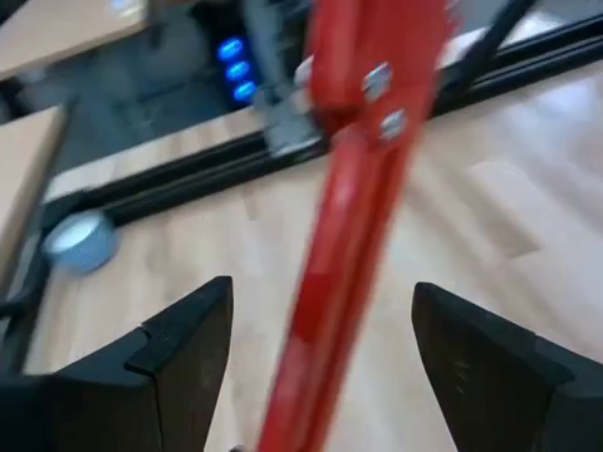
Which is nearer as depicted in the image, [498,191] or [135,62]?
[498,191]

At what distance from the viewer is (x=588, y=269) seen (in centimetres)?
31.0

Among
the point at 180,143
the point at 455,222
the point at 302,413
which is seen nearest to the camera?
the point at 302,413

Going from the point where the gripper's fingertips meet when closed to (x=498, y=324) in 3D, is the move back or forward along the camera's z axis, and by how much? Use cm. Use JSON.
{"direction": "back", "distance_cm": 3.0}

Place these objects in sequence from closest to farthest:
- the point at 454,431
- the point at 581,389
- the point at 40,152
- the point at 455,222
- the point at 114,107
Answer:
the point at 581,389
the point at 454,431
the point at 455,222
the point at 40,152
the point at 114,107

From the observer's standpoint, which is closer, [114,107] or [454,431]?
[454,431]

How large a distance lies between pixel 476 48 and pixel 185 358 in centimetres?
48.2

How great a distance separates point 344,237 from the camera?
0.322ft

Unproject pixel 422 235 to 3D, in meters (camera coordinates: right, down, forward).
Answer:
(0.109, 0.009, 0.371)

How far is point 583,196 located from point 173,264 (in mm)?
388

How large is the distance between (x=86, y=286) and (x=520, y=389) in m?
0.442

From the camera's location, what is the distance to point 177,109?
244.1 centimetres

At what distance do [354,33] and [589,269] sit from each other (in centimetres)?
31.3

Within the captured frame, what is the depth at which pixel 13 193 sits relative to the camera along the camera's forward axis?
1.916ft

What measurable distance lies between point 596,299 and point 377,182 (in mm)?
277

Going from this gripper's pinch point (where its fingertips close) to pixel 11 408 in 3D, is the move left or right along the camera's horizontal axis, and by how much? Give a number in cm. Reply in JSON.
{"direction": "left", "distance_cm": 3.2}

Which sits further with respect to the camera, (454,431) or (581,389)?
(454,431)

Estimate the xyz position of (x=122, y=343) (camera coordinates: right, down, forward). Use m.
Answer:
(-0.031, 0.020, 0.069)

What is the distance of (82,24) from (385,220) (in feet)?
6.746

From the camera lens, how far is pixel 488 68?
50.6 centimetres

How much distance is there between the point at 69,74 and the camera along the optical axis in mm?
1789

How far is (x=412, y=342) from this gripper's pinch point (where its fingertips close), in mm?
213

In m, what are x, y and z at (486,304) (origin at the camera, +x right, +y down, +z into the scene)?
(0.138, 0.059, 0.307)

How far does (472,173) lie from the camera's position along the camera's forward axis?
41.3cm

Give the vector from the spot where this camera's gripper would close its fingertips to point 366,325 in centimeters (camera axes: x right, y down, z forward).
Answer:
(4.4, 5.7, 20.7)

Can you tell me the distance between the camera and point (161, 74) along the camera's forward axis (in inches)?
113.83

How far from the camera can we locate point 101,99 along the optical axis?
1.864 meters
